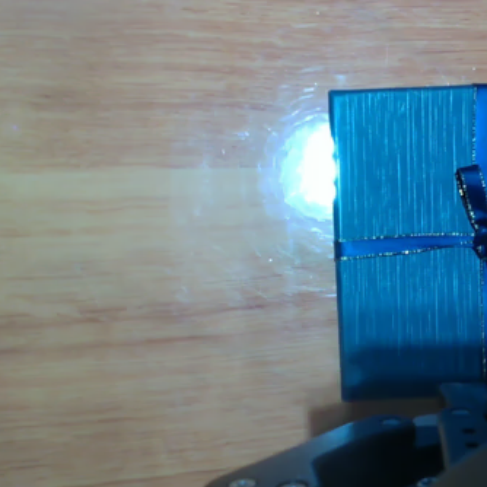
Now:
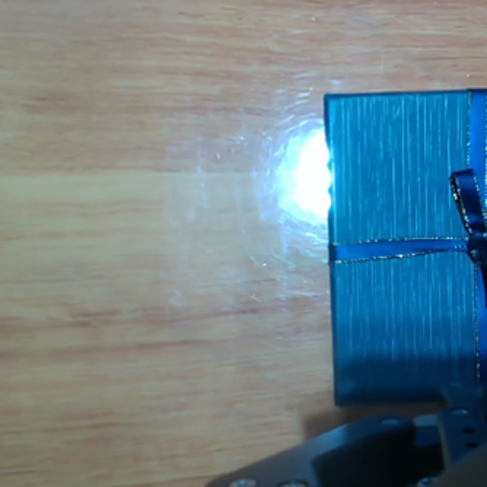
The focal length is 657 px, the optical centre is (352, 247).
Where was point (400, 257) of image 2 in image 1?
[406, 253]
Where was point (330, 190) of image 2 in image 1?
[335, 185]
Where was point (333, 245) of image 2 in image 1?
[338, 242]
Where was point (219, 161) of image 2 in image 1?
[224, 156]
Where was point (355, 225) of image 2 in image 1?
[360, 221]
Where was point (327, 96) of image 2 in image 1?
[332, 93]
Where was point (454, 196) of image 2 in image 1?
[459, 192]
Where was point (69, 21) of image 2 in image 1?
[73, 17]
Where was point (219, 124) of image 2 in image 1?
[224, 120]
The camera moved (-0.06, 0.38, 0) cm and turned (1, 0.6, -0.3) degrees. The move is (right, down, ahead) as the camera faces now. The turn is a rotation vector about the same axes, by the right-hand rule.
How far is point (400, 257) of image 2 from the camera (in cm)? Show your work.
Same point in image 1: (406, 253)
Lens distortion: small
With the camera's turn undone = (406, 253) rotated by (-1, -0.6, 0.3) degrees = (399, 265)
Disparity in y = 265 - 257 = 8 px, too small to triangulate
Depth ~ 31.6 cm
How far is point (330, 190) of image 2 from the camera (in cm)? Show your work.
Same point in image 1: (335, 185)
Lens distortion: small
With the camera's turn undone = (335, 185) rotated by (-1, -0.6, 0.3) degrees = (328, 196)
Disparity in y = 196 - 190 = 6 px, too small to triangulate
Depth ~ 31.6 cm
